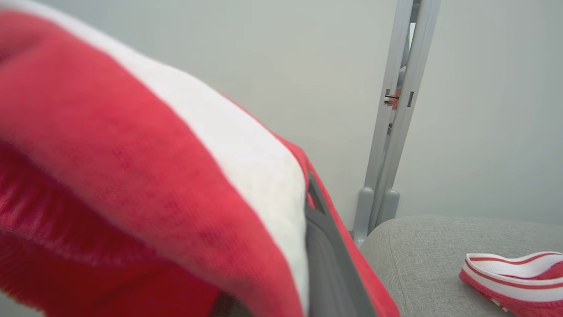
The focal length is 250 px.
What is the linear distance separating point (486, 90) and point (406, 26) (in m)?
0.230

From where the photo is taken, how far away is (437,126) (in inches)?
22.61

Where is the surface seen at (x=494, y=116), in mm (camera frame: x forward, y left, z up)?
(544, -488, 96)

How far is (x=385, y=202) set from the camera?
0.666 meters

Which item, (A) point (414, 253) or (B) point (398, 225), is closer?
(A) point (414, 253)

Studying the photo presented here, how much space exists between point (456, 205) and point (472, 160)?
0.440ft

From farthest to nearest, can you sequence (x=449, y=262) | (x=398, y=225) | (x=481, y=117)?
(x=481, y=117), (x=398, y=225), (x=449, y=262)

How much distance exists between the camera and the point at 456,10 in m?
0.474

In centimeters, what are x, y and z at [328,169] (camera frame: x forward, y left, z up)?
(66.3, -12.9, -2.9)

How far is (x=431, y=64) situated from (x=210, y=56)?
19.54 inches

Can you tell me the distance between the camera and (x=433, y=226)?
0.373 metres

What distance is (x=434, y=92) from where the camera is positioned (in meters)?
0.543

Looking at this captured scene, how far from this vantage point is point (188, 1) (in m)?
0.534

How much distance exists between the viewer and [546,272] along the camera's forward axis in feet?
0.717

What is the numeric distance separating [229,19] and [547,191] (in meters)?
0.892

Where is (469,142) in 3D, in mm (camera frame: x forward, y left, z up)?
(577, -453, 37)

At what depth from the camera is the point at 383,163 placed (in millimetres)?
638

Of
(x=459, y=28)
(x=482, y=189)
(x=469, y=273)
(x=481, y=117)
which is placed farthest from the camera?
(x=482, y=189)

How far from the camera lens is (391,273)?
12.77 inches

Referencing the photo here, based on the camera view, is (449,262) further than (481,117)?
No

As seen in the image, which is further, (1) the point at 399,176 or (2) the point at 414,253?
(1) the point at 399,176

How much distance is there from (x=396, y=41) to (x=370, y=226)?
48.3 centimetres

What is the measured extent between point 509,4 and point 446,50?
136 millimetres
